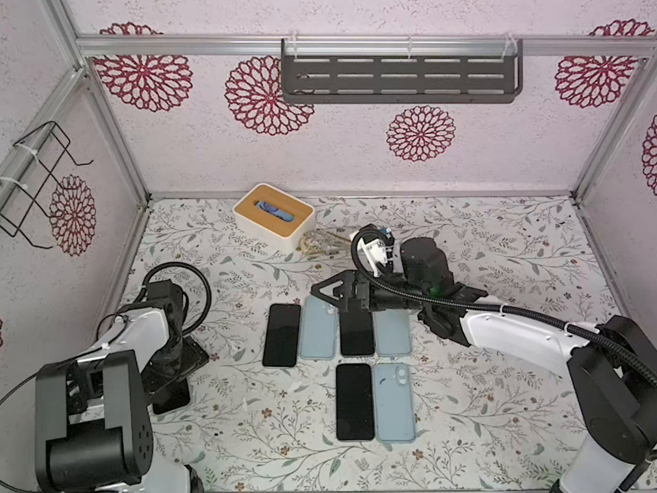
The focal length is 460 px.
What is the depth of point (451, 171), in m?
1.239
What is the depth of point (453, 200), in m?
1.238
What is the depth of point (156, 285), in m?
0.785
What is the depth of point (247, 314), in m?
1.011
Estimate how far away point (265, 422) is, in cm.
86.6
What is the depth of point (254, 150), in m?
1.169
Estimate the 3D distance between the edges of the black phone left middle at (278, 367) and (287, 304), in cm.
13.6
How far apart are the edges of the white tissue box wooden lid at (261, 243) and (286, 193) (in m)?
0.150
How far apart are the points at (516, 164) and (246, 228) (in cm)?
72.0
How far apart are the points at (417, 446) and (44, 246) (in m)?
0.725
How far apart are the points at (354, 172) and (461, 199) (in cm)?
29.4
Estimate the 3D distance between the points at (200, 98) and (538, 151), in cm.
84.2
